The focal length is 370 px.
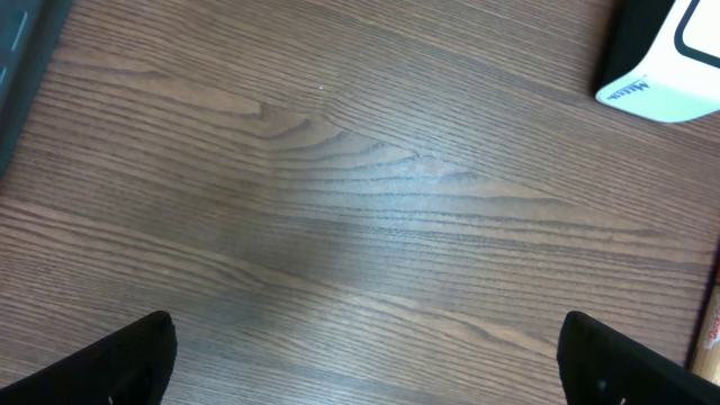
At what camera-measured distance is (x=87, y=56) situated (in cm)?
27.2

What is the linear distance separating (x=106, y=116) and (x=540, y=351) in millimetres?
409

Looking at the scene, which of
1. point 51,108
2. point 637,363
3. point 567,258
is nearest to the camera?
point 637,363

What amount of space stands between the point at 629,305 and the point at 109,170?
46.0 centimetres

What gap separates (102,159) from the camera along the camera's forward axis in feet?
0.901

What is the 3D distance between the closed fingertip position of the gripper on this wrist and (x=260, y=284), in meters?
0.214

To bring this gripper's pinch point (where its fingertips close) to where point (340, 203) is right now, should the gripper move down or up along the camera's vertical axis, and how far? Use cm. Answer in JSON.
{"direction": "up", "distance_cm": 3.4}

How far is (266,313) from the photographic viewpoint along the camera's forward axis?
0.959 feet

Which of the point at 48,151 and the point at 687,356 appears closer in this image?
the point at 48,151

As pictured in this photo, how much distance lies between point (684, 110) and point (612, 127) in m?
0.050

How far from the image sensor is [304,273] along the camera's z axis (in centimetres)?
29.6

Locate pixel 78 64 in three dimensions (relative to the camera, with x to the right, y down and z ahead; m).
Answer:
(-0.213, -0.105, 0.271)

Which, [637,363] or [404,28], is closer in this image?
[637,363]

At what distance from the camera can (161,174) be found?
280 mm

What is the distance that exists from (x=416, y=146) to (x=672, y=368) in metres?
0.253

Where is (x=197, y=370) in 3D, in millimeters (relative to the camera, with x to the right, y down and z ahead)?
(-129, 132, 286)

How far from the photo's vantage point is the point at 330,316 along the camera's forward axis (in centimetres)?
29.9

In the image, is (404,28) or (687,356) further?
(687,356)

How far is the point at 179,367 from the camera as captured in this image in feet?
0.933

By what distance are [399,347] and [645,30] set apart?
315 mm

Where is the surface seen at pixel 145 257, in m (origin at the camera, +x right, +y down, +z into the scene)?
(-0.166, 0.041, 0.280)

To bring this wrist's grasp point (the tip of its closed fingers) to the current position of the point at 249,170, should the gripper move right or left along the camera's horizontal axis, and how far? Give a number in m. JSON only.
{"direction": "left", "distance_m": 0.088}

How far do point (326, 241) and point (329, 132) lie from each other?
8.9cm

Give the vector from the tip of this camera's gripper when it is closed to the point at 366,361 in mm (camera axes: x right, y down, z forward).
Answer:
(5, 98, 209)

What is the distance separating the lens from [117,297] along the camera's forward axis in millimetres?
278

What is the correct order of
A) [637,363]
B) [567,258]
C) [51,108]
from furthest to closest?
[567,258] > [51,108] > [637,363]

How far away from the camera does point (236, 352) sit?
11.41 inches
